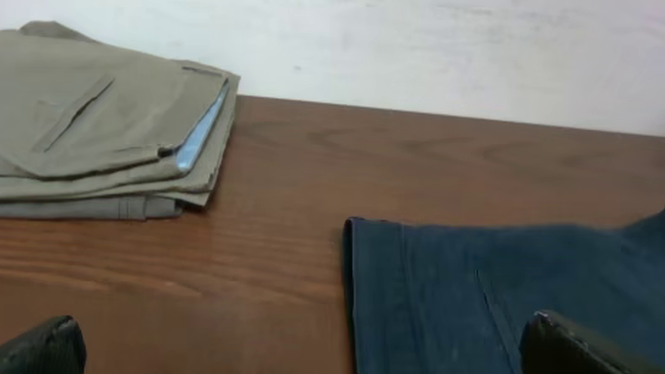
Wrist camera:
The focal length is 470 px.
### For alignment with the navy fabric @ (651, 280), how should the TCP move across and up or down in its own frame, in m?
Right 0.275m; down 0.164m.

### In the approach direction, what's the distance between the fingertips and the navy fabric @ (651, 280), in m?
0.219m.

